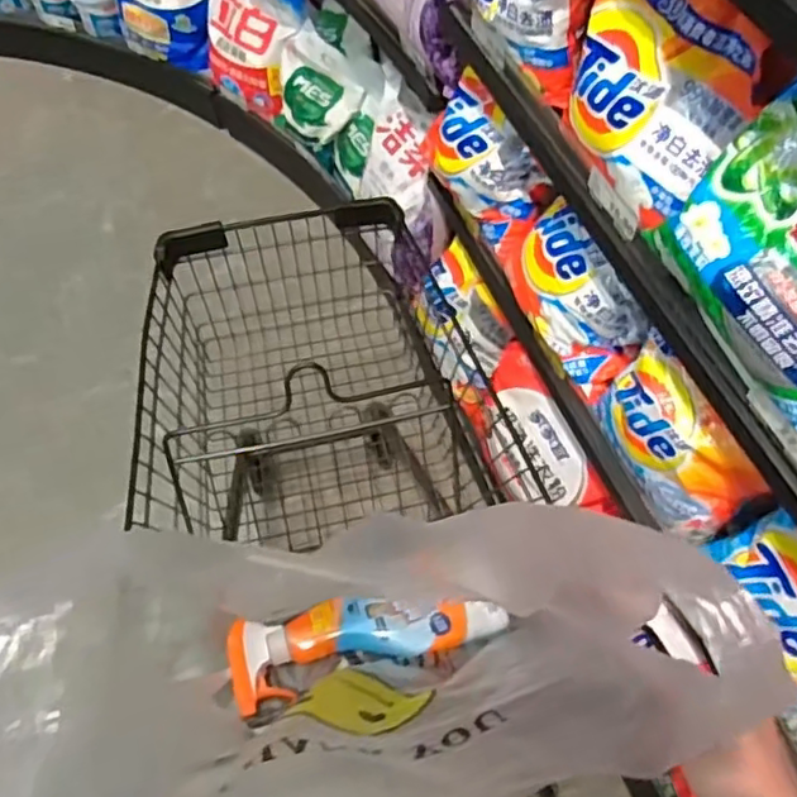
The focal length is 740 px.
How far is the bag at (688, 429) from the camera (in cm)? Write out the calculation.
Edge pixels: (620, 372), (729, 523)
Actual span ≈ 22.3 cm
Apparent span = √((729 − 620)² + (523 − 372)²) = 186 px
Distance from the camera = focal length × actual span / apparent span = 740 × 22.3 / 186 = 88.7 cm
